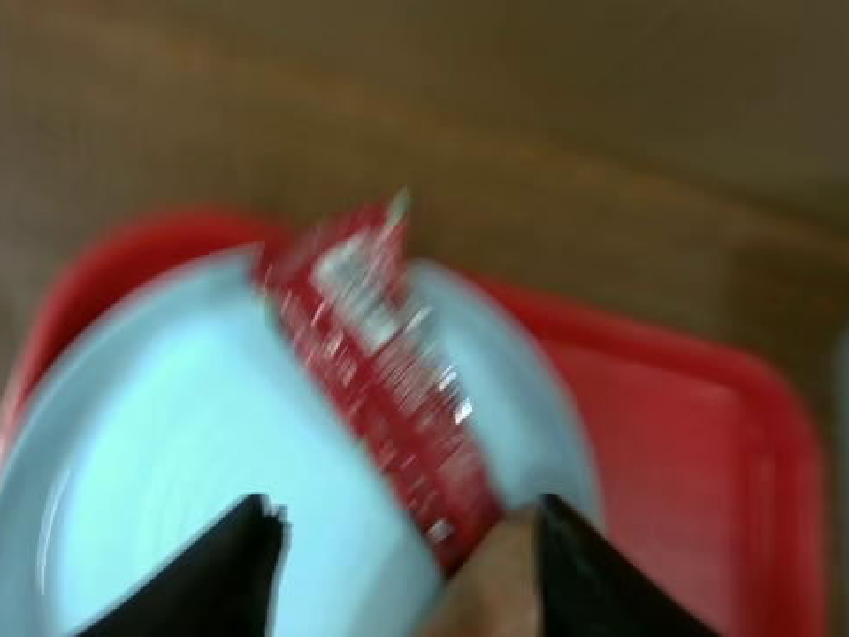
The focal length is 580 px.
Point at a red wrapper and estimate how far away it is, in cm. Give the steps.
Pixel: (349, 310)
Edge pixels: (325, 226), (424, 538)
Size in the image = √((424 − 325)² + (538 − 226)²) = 327 px
True size ≈ 10.6 cm
Distance = focal length × true size ÷ size in the image = 580 × 10.6 ÷ 327 = 18.8 cm
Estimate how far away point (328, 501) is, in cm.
18.2
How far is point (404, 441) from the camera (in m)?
0.182
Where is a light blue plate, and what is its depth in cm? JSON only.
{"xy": [181, 422], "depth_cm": 17.3}
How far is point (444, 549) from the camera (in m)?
0.186
